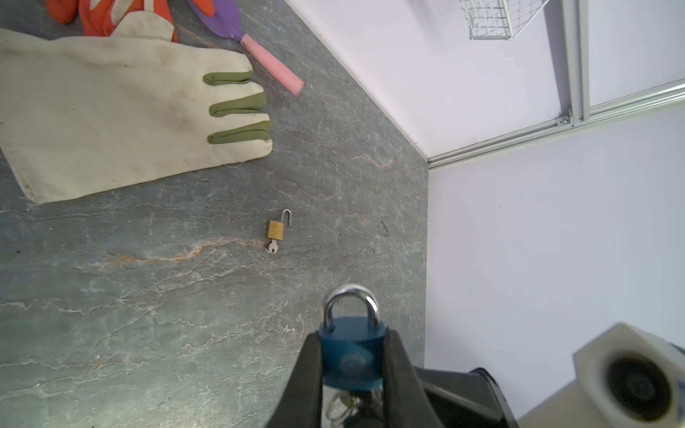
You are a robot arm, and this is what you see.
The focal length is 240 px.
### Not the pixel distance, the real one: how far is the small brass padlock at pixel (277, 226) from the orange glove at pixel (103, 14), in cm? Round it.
approximately 27 cm

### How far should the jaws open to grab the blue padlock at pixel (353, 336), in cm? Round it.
approximately 2 cm

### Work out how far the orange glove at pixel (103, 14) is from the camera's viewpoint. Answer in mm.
approximately 236 mm

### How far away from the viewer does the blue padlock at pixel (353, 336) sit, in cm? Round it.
approximately 9 cm

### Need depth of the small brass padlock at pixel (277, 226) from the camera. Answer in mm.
approximately 353 mm

